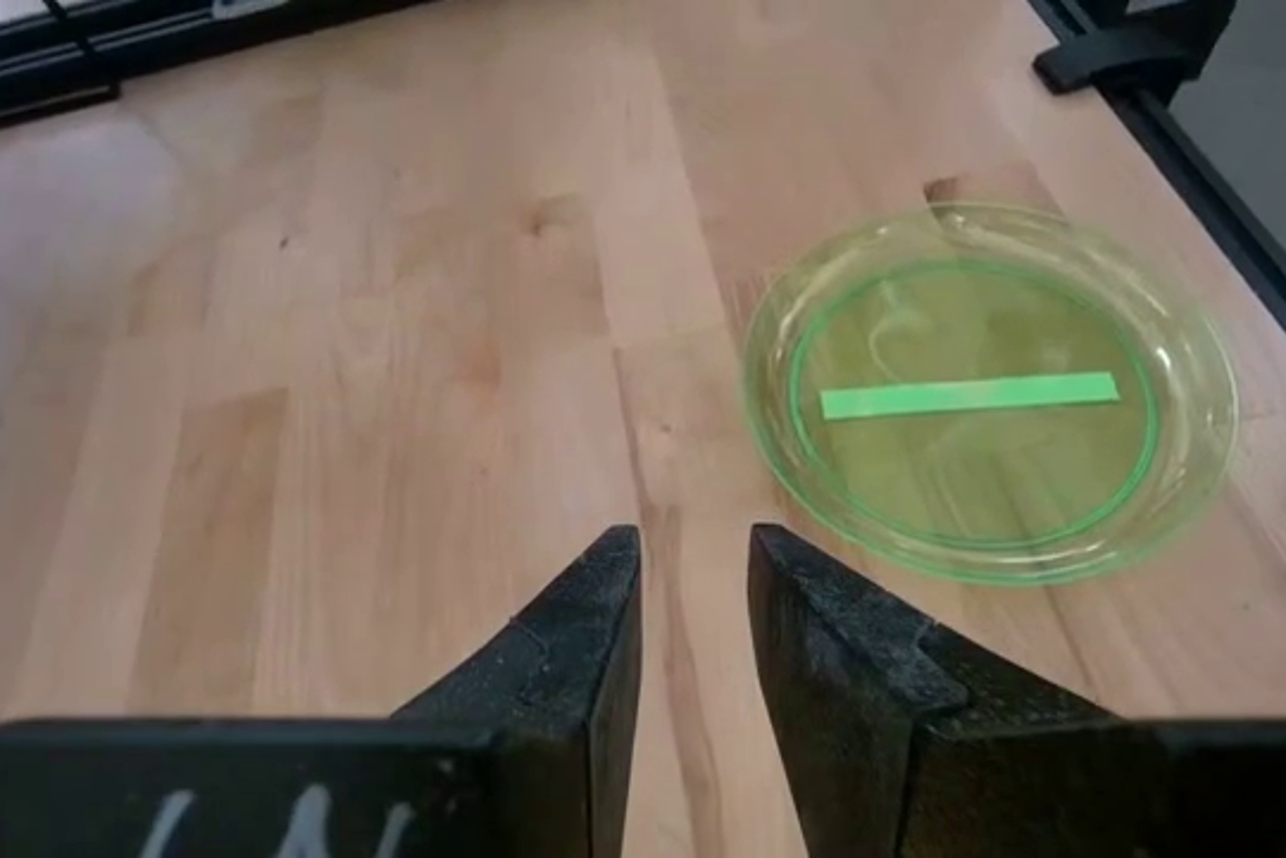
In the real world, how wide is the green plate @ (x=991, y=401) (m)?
The green plate @ (x=991, y=401) has a width of 0.161 metres.

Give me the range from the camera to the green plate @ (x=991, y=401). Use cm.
The distance from the camera to the green plate @ (x=991, y=401) is 26.7 centimetres.

